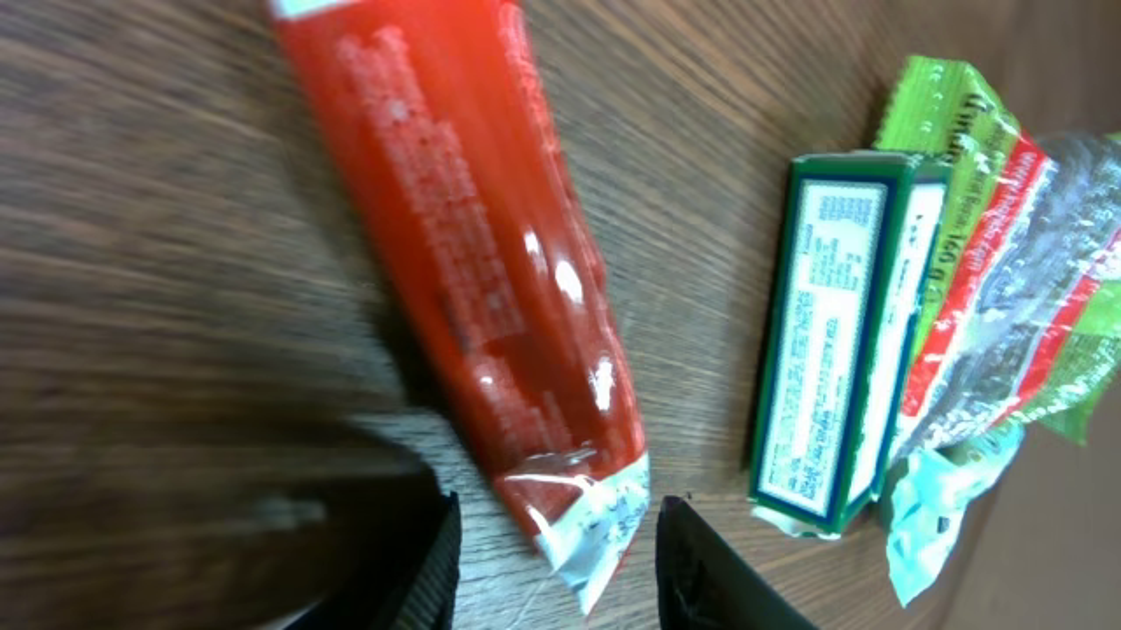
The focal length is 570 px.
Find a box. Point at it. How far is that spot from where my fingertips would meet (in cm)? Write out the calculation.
Where the fingertips would meet: at (553, 522), depth ≈ 9.5 cm
Box: at (866, 193), depth ≈ 12.4 cm
Forward = object depth - fingertip depth = 12.4 - 9.5 = 2.9 cm
Right of the fingertips ≈ 6.8 cm
Down from the fingertips ≈ -6.1 cm
Total distance = sqrt(forward^2 + right^2 + down^2) = sqrt(2.9^2 + 6.8^2 + (-6.1)^2) = 9.6 cm
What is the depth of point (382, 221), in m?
0.07
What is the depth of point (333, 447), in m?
0.08
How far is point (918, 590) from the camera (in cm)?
24.9
